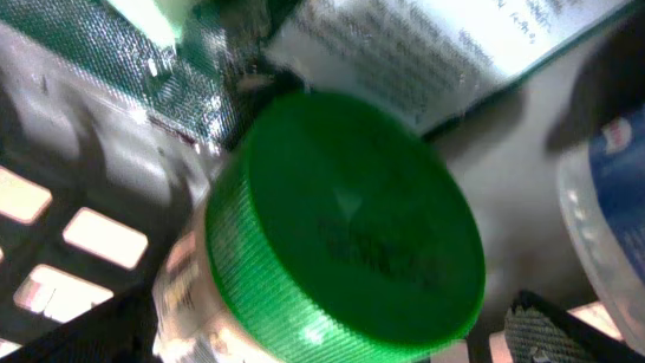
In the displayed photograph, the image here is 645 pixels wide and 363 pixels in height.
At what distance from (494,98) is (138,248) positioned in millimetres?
132

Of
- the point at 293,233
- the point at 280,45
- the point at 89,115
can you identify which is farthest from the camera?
the point at 89,115

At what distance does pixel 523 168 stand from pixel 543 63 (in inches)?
1.45

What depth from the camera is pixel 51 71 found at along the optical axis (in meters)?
0.122

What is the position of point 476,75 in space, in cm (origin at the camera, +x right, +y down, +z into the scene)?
(3.8, -2.6, 9.3)

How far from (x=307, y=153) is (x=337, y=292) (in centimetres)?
2.9

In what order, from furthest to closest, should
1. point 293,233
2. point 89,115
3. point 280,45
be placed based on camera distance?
point 89,115 → point 280,45 → point 293,233

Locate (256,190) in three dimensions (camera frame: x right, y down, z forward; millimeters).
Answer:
(-12, 2, 70)

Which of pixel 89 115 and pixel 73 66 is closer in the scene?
pixel 73 66

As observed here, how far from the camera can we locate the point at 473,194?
0.127 m

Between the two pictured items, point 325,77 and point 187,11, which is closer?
point 187,11

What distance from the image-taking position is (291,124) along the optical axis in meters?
0.082

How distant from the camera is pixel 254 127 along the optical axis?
79 mm

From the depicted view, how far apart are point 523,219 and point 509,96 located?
0.173ft

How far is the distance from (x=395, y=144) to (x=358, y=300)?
1.62 inches

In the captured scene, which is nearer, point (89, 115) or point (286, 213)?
point (286, 213)

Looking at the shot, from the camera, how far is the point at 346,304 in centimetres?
6.8

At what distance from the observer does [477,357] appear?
0.527 feet

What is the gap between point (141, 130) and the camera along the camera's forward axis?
0.443ft

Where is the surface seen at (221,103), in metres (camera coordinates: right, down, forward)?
(-0.029, -0.022, 0.111)

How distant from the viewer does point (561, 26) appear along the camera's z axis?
0.264ft

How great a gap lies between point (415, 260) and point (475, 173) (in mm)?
54

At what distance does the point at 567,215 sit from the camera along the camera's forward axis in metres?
0.085
